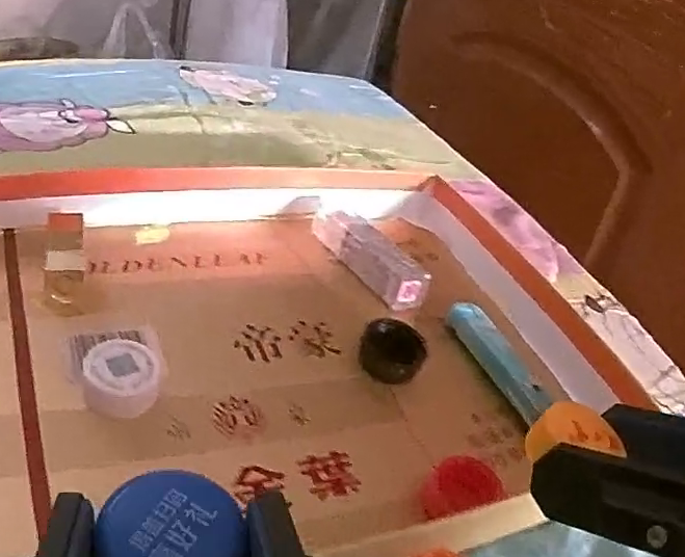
[request] between the spot at pixel (405, 232) and the spot at pixel (212, 399) which is further from camera
[reply] The spot at pixel (405, 232).
[request] Would you say the spot at pixel (69, 1) lies more than 4000 millimetres from where the camera is? Return a boolean.
[reply] False
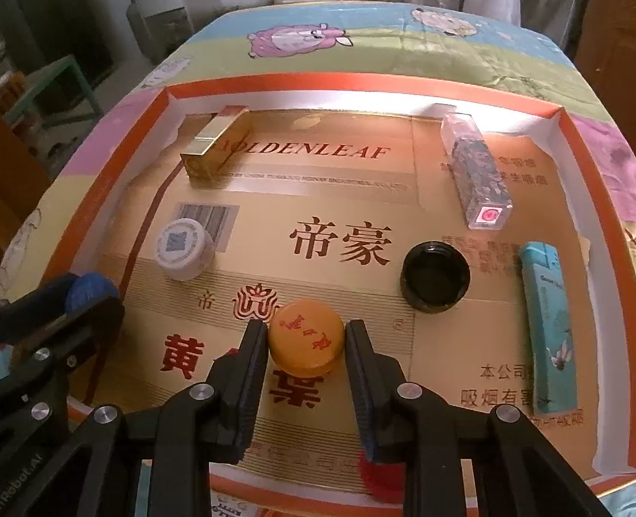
[request] between the spot at pixel (389, 60) and the spot at pixel (87, 246) which is further from camera
[reply] The spot at pixel (389, 60).
[request] Would you say the spot at pixel (53, 167) lies more than 2000 millimetres from where the camera is? Return a boolean.
[reply] False
